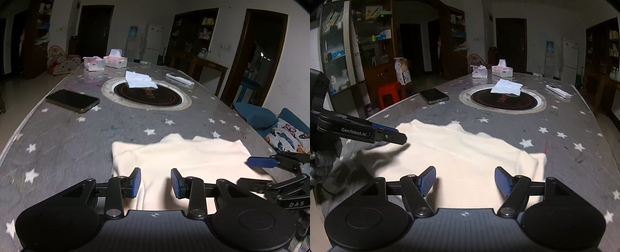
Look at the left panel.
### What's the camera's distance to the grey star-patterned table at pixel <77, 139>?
0.231 m

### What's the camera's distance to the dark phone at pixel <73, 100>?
0.321 m

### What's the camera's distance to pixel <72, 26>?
2.671 m

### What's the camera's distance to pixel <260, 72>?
2.834 m

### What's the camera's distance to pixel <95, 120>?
0.286 m

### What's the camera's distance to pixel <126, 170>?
0.170 m

